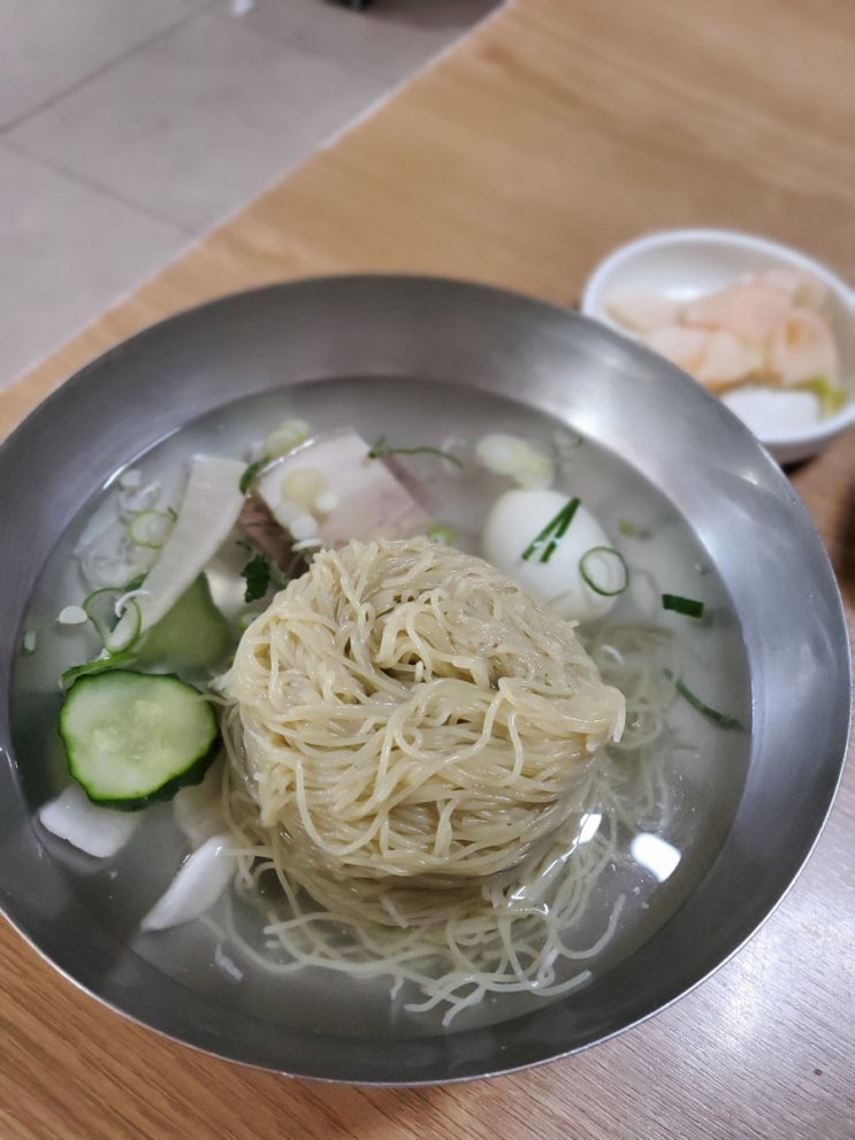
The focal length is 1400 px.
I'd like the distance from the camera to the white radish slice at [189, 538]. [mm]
406
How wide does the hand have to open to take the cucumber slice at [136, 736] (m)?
0.041
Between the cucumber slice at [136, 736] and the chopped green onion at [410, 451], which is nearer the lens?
cucumber slice
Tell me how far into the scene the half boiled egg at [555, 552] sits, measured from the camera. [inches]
16.3
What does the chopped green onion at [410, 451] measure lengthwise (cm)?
2.8
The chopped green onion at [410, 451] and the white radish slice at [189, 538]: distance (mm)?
77
